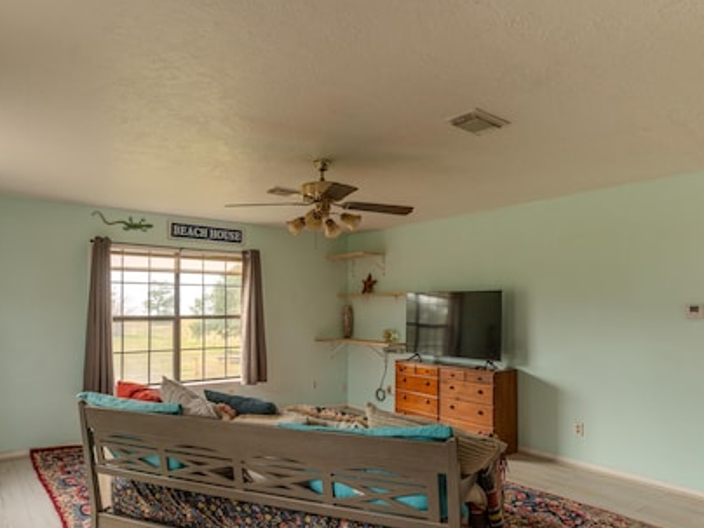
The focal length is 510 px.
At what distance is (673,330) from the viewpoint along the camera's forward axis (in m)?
3.84

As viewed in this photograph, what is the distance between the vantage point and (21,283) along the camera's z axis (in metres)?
4.93

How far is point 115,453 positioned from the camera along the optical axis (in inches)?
101

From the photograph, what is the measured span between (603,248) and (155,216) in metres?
4.58

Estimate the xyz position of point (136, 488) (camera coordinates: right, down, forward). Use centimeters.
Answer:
(-112, 118, 259)

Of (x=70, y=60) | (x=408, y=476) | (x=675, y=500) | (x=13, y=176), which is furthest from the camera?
(x=13, y=176)

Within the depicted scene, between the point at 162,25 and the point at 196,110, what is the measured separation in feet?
2.71

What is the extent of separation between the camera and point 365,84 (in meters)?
2.43

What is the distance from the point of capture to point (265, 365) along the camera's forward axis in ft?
20.2

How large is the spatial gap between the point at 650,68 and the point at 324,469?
7.21 feet

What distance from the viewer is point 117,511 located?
2657 millimetres

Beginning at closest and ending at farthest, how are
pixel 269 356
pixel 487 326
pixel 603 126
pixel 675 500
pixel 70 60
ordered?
pixel 70 60, pixel 603 126, pixel 675 500, pixel 487 326, pixel 269 356

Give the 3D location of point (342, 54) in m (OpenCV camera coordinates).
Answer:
(-0.04, -0.85, 2.16)

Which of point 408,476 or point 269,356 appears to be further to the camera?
point 269,356

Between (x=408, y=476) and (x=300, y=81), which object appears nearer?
(x=408, y=476)

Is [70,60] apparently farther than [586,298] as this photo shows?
No

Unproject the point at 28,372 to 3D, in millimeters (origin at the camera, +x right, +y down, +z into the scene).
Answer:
(-3108, 1052, 4889)

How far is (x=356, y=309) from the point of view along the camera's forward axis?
7.04 m

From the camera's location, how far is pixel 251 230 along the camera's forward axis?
6.39 m

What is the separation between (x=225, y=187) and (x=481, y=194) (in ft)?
7.45

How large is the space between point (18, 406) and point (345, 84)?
14.8ft

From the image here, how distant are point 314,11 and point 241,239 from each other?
15.2 ft

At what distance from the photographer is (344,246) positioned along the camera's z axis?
7.24 metres
